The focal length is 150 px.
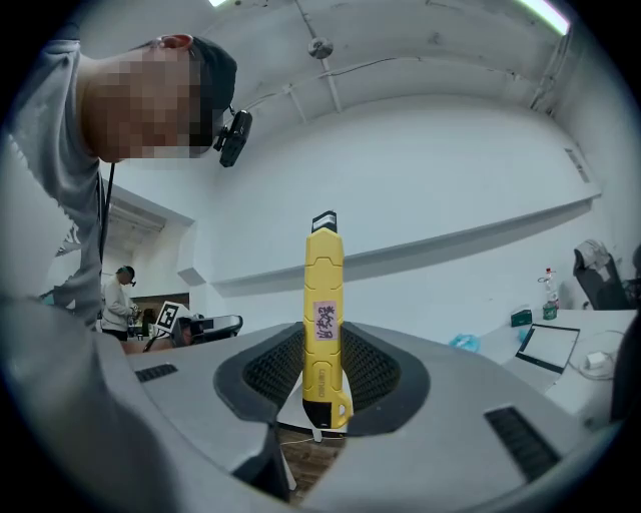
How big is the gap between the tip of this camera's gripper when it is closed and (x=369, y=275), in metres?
0.935

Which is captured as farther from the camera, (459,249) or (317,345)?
(459,249)

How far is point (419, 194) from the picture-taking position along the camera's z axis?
86.7cm

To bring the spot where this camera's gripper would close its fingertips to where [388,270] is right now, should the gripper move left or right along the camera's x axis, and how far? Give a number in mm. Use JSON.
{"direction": "right", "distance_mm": 438}

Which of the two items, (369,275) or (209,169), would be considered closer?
(369,275)

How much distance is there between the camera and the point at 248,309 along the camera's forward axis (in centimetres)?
126.2

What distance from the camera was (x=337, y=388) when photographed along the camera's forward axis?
0.307 ft

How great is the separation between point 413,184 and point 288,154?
1.146 m

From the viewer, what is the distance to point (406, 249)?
0.926 m

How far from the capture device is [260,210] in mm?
1260

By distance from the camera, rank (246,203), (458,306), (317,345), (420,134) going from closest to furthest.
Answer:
(317,345), (458,306), (420,134), (246,203)

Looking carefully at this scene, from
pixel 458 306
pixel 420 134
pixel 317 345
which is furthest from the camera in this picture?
pixel 420 134

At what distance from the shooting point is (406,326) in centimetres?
84.3

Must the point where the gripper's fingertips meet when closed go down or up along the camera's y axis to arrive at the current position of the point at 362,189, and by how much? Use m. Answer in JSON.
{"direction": "up", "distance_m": 0.482}

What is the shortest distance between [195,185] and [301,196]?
1.325m

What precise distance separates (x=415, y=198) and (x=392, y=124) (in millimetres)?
808

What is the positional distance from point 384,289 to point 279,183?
1198 millimetres

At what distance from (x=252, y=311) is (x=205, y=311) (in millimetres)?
550

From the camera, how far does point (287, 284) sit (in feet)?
3.876

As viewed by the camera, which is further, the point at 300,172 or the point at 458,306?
the point at 300,172

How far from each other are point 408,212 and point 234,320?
1010 millimetres

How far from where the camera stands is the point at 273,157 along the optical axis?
1.381 metres

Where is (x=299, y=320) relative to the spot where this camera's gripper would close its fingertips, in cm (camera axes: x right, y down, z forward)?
(-16.5, 47.4, 98.2)

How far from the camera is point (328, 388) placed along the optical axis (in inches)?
3.69

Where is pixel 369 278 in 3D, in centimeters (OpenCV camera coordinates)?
(31.0, 18.0, 97.6)

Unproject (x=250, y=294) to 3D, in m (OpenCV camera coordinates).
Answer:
(-0.657, 0.395, 1.286)

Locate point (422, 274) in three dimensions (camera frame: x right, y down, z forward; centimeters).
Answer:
(64.4, 14.9, 87.2)
